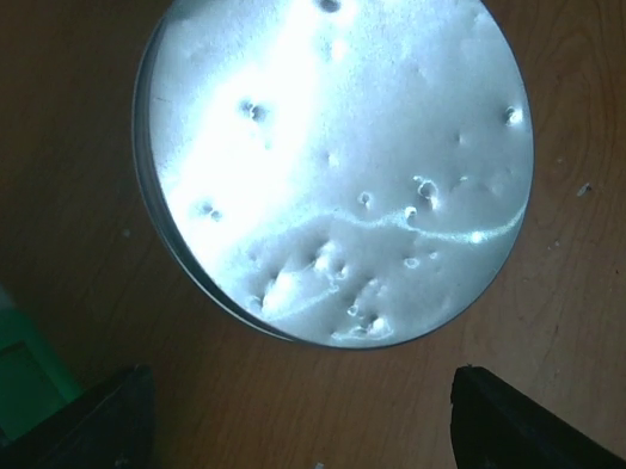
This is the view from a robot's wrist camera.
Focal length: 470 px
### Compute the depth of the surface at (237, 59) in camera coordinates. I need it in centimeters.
8.4 centimeters.

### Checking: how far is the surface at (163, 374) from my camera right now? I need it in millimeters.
205 millimeters.

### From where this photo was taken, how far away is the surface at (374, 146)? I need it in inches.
3.6 inches.

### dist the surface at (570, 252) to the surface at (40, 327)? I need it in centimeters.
25.6 centimeters.

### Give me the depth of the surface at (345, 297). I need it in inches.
3.6 inches.

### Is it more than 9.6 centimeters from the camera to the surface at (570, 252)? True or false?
True.

